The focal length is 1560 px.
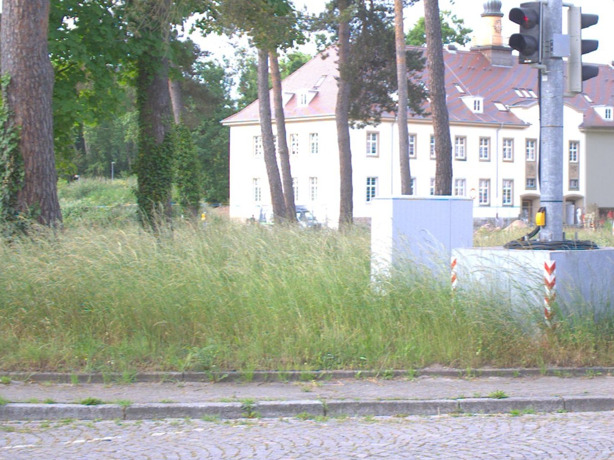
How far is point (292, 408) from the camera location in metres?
12.3

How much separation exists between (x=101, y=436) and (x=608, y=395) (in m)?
4.46

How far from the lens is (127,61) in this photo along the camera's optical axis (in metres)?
25.3

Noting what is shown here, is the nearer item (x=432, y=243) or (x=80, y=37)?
(x=432, y=243)

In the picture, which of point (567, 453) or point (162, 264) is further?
point (162, 264)

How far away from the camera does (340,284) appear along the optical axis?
1483cm

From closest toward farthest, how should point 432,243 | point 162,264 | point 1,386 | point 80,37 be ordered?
point 1,386 < point 162,264 < point 432,243 < point 80,37

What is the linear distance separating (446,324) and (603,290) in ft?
4.98

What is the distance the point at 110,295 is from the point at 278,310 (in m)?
1.56

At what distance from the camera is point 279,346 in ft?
46.3

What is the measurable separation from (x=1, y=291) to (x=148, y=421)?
9.80ft

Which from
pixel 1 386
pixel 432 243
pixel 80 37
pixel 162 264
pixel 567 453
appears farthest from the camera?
pixel 80 37

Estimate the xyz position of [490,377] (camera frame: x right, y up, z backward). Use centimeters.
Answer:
(163, -131, -1390)

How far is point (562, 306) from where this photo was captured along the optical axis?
1436 centimetres

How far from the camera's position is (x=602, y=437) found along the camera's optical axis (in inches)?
430

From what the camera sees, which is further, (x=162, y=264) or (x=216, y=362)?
(x=162, y=264)

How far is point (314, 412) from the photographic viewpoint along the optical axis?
1236 cm

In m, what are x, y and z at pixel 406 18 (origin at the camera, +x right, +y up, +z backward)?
(3.98, 8.43, -62.74)

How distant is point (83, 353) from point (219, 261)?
213 cm

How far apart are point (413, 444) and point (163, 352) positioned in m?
3.93

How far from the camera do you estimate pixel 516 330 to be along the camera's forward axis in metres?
14.3

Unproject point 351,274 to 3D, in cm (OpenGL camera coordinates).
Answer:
(42, -42, -1493)

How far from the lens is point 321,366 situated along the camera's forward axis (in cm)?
1389
